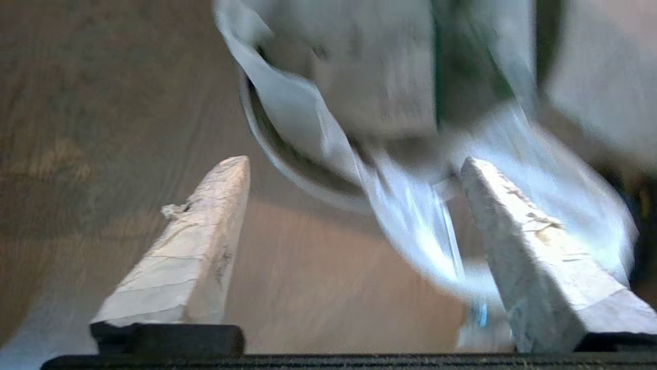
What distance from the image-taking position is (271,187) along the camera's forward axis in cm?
58.9

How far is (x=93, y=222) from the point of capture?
53.9 centimetres

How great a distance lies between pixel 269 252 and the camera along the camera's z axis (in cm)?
65.6

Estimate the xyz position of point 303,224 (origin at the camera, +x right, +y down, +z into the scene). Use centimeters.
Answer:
(-5.1, 7.2, 64.7)

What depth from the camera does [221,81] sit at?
0.48m

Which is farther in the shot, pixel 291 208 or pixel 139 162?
pixel 291 208

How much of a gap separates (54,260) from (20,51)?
33.7 cm

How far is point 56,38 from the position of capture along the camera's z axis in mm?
413

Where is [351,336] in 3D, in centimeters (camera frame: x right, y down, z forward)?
(5.6, 38.4, 85.5)

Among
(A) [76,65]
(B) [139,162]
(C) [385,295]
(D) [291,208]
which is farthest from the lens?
(C) [385,295]

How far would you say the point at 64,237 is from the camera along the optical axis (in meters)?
0.54

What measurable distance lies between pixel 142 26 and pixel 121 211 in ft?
0.95

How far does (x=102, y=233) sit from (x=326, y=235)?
394 mm

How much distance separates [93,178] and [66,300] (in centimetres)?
26.5

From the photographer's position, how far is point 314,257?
0.70 metres

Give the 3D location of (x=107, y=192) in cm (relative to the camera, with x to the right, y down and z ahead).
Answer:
(-35.1, 0.7, 52.0)

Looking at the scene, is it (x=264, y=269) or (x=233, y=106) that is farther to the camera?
(x=264, y=269)

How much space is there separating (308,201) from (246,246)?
0.486 feet

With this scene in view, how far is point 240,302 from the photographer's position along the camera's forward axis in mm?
704

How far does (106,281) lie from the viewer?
0.60m

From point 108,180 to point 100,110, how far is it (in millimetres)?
110

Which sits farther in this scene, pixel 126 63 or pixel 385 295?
pixel 385 295

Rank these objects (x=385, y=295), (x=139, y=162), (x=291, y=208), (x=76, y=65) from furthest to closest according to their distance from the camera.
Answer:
(x=385, y=295) > (x=291, y=208) > (x=139, y=162) > (x=76, y=65)
